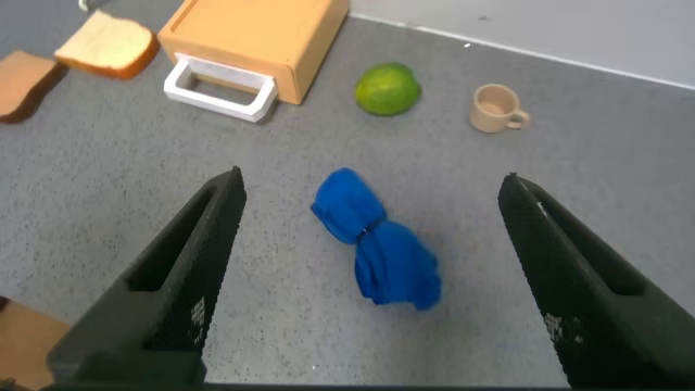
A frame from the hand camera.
[request] How far does the green lime lie from the point of view of this shot?
[reply] 44.2cm
[request] How far does the small cream cup lie from the point of view of this shot?
[reply] 46.3cm
[request] How far does the bunched blue cloth lie from the point of view of this shot?
[reply] 36.2cm
